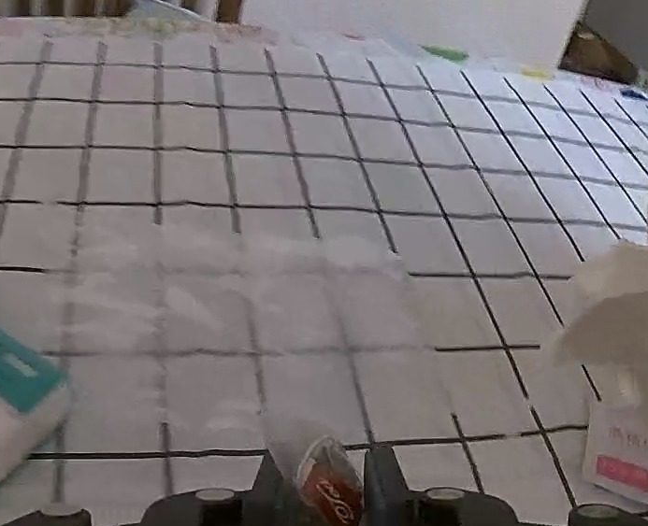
Question: Point to a checked tablecloth, then give the depth in inches. Format: JSON
Answer: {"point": [239, 155], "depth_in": 14.9}

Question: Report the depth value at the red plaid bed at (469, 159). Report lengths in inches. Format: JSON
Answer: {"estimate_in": null}

